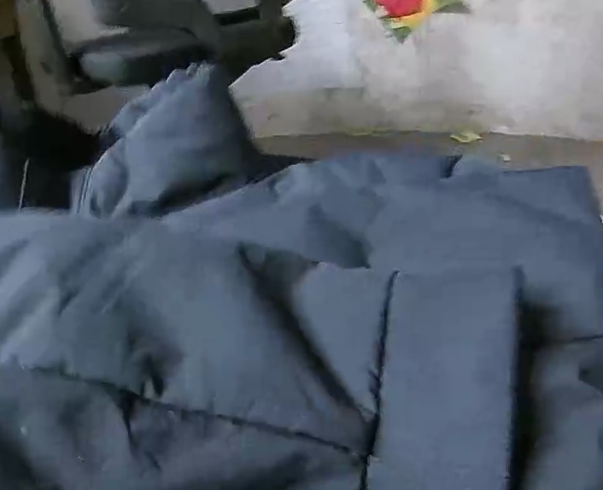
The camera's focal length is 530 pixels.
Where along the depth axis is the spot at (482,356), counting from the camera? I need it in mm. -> Approximately 132mm
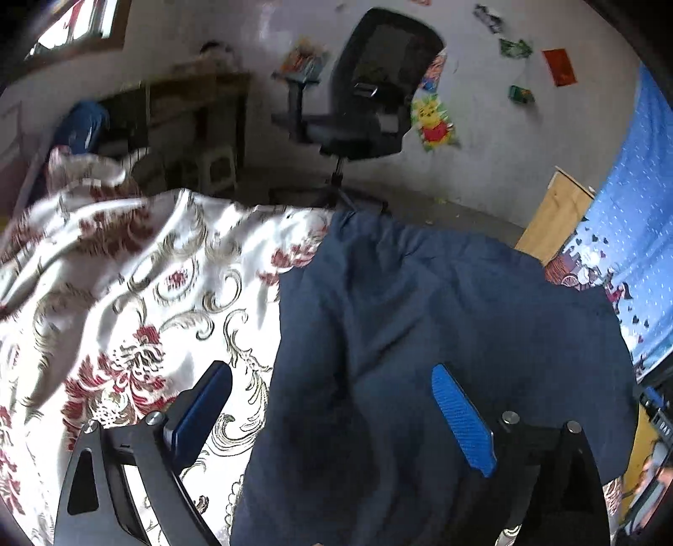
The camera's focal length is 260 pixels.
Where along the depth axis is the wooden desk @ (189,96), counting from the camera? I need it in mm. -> Approximately 689mm
